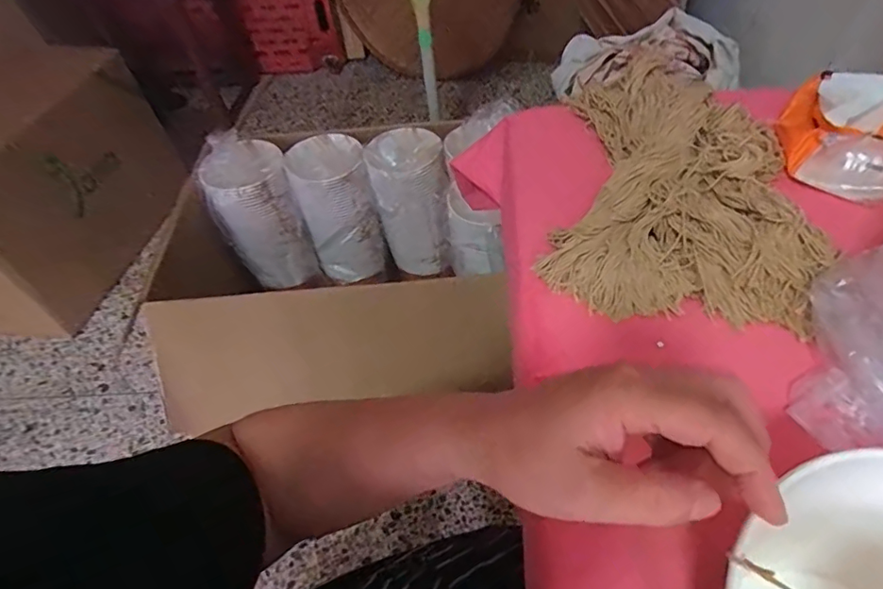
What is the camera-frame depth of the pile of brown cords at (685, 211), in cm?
51.2
